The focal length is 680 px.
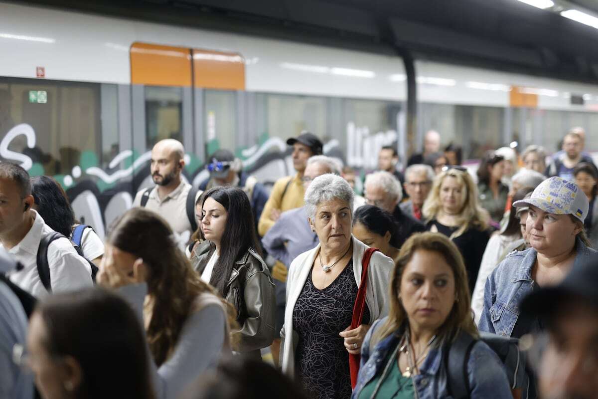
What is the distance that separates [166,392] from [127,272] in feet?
1.39

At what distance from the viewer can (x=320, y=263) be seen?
11.3 ft

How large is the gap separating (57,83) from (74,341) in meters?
4.45

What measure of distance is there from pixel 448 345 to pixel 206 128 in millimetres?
4921

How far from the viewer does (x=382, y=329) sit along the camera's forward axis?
2.54 m

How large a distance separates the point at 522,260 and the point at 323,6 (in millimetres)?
6269

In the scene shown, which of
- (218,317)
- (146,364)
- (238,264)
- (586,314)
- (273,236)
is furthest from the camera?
(273,236)

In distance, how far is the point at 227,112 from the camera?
709 centimetres

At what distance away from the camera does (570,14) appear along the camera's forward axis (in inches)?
404

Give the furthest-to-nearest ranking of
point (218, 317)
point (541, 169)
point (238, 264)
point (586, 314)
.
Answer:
point (541, 169)
point (238, 264)
point (218, 317)
point (586, 314)

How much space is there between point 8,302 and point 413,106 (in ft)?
28.0

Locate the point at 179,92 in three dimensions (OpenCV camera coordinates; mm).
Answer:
(-1155, -1034, 6602)

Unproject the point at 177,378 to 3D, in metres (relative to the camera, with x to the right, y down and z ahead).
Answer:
(-0.38, 0.56, 2.12)

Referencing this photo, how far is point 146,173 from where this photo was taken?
6.23 meters

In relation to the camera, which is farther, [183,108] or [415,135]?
[415,135]

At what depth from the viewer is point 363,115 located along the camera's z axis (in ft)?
29.6

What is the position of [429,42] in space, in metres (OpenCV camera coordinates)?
(2.06, -2.47, 10.76)

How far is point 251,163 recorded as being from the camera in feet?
23.9

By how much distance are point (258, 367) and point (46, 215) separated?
9.12 ft

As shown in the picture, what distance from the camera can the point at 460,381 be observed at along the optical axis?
224cm

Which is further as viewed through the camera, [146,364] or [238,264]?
[238,264]

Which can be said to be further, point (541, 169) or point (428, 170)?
point (541, 169)

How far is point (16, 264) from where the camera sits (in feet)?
6.95
